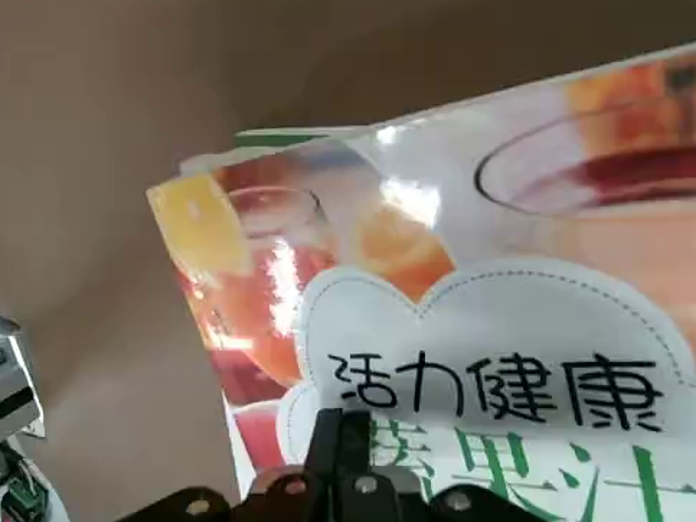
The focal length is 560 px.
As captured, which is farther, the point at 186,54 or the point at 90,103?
the point at 90,103

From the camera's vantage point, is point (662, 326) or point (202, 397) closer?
point (662, 326)

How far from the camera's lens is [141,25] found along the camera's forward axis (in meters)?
0.214

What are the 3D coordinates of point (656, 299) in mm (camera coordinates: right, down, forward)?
(59, 7, 103)

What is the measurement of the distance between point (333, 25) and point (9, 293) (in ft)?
0.903

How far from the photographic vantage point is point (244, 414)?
0.169 metres

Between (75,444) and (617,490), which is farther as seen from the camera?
(75,444)

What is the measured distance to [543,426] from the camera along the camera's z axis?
12.5 cm

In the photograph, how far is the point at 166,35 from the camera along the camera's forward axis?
21.0 cm

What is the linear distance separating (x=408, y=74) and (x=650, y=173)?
3.57 inches

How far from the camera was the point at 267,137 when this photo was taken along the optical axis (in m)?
0.190

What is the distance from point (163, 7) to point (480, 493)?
7.66 inches

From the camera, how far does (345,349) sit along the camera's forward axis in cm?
14.2

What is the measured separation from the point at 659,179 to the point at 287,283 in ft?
0.284

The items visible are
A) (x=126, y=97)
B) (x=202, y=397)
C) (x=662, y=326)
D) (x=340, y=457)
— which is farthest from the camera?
(x=202, y=397)

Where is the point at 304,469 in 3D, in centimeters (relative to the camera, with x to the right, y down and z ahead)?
(-0.9, 4.4, 12.0)

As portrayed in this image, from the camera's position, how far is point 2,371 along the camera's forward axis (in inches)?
13.64

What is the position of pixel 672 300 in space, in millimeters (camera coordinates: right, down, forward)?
(61, 8, 102)

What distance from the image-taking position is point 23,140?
0.919ft

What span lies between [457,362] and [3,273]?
12.14 inches

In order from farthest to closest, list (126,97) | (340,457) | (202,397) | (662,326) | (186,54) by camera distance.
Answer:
1. (202,397)
2. (126,97)
3. (186,54)
4. (340,457)
5. (662,326)

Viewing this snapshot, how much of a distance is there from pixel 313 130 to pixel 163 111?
0.242 ft

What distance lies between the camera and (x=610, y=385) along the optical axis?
4.49 inches
